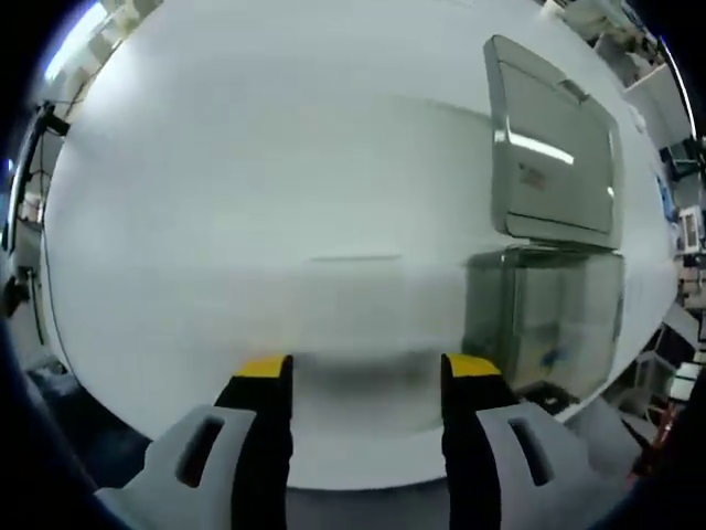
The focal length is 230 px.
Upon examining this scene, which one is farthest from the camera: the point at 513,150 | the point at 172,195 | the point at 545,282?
the point at 545,282

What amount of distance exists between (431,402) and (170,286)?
19.1 centimetres

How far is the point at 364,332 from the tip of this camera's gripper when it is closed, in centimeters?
1.0

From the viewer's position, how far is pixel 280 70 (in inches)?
5.21

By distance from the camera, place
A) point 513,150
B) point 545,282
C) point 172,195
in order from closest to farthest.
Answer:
point 513,150
point 172,195
point 545,282

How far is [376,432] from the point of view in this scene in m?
0.125

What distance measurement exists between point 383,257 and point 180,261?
0.428 feet

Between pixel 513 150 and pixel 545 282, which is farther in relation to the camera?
pixel 545 282

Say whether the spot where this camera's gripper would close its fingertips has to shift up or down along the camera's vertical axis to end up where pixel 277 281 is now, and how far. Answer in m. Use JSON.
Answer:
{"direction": "up", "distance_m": 0.037}

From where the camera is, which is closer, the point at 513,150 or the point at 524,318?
the point at 513,150

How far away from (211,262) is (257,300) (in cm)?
3.9

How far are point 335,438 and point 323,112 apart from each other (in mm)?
218

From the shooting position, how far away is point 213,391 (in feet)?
0.382

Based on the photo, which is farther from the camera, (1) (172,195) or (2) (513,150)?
(1) (172,195)

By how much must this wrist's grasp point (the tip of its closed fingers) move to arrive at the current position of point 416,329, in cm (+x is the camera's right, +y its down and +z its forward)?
(3.5, -0.8, 0.7)

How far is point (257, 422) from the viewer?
0.198ft

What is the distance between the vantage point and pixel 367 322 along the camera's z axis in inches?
5.07

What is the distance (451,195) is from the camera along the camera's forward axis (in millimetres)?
138

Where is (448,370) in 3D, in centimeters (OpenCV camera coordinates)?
(3.8, 5.0, 9.1)

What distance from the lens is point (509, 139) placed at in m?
0.090

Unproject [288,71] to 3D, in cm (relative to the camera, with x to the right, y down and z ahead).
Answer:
(-5.7, -14.3, 13.3)

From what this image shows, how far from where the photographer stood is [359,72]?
0.138 metres

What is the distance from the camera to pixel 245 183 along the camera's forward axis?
0.414ft

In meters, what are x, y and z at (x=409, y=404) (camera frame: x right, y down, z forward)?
(0.031, 0.095, 0.128)

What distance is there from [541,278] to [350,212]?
15.0 cm

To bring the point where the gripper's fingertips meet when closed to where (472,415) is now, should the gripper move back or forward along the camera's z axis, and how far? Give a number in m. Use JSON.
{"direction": "back", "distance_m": 0.066}

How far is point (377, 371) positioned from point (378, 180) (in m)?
0.113
